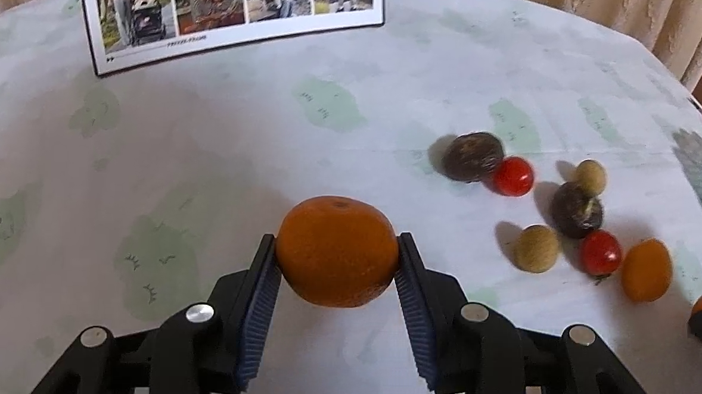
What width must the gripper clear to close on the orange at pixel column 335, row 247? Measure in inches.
The orange at pixel column 335, row 247 measures 1.4 inches across.
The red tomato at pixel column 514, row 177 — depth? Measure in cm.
Relative to the camera, the red tomato at pixel column 514, row 177 sits at a depth of 20.8 centimeters.
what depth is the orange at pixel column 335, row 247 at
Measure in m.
The orange at pixel column 335, row 247 has a depth from the camera of 0.100 meters.
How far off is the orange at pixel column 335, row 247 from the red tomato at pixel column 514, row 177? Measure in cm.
Going straight from the red tomato at pixel column 514, row 177 to the orange at pixel column 335, row 247 covers 15.5 centimeters.
